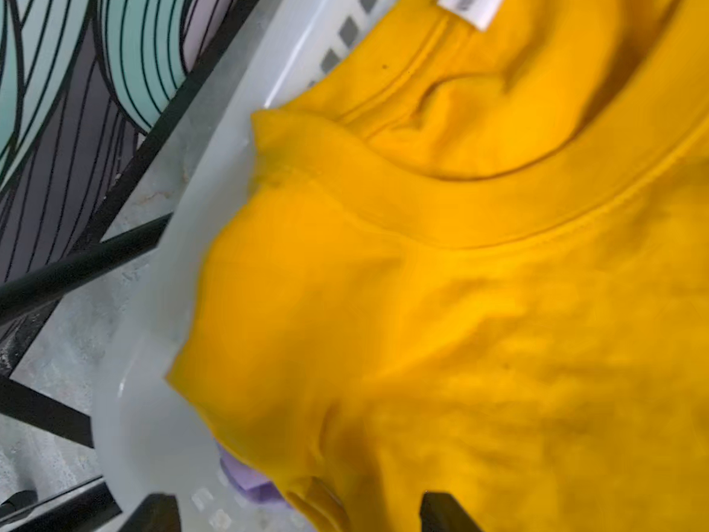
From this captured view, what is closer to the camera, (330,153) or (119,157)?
(330,153)

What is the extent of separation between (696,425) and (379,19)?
139mm

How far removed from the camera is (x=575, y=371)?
13.3 centimetres

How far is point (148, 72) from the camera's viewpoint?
249 millimetres

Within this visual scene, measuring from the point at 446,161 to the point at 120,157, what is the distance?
244 mm

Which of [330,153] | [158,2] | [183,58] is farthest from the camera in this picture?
[183,58]

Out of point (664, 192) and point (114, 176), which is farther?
point (114, 176)

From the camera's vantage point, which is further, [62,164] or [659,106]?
[62,164]

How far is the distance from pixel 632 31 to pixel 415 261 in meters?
0.085

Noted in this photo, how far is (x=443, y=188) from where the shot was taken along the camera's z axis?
12.9cm

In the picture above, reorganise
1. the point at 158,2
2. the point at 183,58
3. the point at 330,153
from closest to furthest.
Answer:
the point at 330,153
the point at 158,2
the point at 183,58

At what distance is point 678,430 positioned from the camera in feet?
0.399

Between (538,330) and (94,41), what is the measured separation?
26.1 cm

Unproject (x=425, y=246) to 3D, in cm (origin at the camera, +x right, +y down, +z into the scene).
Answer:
(2.1, -0.5, 12.7)

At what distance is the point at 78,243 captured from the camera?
0.288 meters

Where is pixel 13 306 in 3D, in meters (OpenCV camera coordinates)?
(-0.131, 0.014, 0.139)

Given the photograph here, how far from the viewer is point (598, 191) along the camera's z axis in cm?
13.1

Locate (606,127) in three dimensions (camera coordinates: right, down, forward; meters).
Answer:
(0.071, -0.037, 0.128)

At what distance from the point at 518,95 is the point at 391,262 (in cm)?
6.1

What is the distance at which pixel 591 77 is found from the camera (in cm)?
13.1

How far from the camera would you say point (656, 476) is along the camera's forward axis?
0.119m

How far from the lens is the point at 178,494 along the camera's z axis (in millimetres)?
140

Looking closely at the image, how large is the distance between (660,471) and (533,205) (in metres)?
0.075
